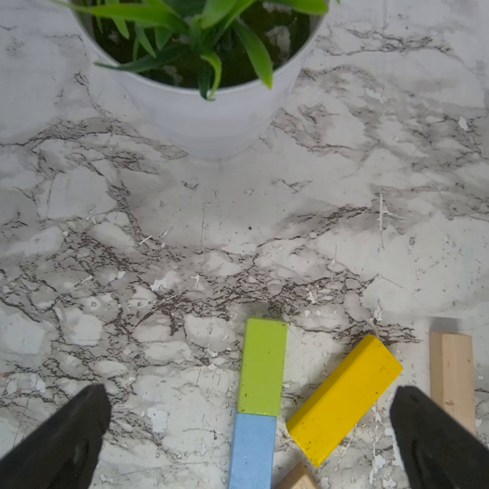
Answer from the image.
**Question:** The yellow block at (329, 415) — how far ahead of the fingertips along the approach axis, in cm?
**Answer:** 7.0

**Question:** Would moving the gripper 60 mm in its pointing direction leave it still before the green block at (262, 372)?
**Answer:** Yes

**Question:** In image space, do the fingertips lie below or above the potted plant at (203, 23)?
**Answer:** Below

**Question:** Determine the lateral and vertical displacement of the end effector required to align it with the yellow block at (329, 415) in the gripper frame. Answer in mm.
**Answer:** right: 58, down: 116

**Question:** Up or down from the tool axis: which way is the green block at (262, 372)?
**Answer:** down

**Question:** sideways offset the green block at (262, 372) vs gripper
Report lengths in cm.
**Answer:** right: 1.1

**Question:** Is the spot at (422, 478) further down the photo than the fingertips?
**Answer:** Yes

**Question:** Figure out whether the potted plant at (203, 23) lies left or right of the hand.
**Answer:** left

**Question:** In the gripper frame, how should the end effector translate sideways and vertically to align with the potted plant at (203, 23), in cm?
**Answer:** left: 1.4, up: 10.1

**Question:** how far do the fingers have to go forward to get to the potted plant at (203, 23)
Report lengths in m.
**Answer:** 0.053

